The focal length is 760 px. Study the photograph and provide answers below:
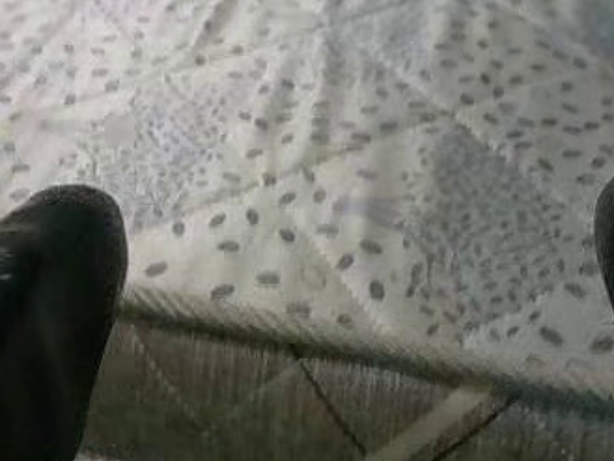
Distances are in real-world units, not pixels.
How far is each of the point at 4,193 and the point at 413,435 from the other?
18.8 centimetres

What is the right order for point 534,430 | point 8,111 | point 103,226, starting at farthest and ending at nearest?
point 8,111 → point 534,430 → point 103,226

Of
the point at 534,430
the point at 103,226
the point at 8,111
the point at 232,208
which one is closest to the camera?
the point at 103,226

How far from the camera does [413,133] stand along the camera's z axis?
335 millimetres

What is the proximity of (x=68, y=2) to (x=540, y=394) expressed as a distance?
1.095 ft

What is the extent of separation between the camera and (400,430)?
10.11 inches

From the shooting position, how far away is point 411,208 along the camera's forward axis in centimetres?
30.1

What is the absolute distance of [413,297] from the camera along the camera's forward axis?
10.60 inches

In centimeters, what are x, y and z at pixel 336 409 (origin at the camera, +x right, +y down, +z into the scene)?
(1.0, 6.0, 26.0)

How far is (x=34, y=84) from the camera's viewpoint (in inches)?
14.50

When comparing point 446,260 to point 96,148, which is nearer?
point 446,260

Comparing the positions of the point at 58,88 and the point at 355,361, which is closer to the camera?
the point at 355,361

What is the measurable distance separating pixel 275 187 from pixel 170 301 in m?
0.068

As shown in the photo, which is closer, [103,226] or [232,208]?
[103,226]

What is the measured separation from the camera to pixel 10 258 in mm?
75

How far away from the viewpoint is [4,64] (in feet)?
1.258

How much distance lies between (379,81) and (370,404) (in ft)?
0.556

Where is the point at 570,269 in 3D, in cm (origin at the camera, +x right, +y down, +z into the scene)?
(9.6, 1.4, 27.7)

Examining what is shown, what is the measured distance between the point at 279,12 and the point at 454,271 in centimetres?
20.6

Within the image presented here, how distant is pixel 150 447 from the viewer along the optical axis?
0.284 metres

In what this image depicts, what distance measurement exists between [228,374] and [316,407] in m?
0.032

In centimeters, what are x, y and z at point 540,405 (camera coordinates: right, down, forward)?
(7.4, 5.6, 24.5)

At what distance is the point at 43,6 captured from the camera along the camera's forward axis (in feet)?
1.401
